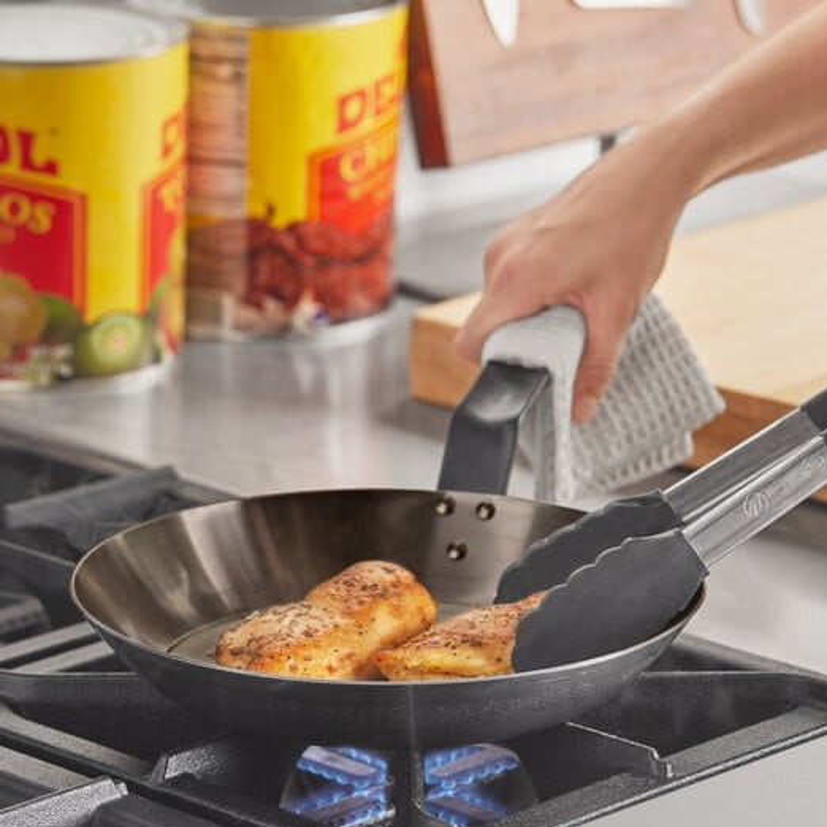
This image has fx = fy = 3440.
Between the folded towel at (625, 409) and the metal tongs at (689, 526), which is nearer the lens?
the metal tongs
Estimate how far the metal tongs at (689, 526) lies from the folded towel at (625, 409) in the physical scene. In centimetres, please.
39.0 centimetres
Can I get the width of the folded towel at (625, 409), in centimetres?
13.3 centimetres
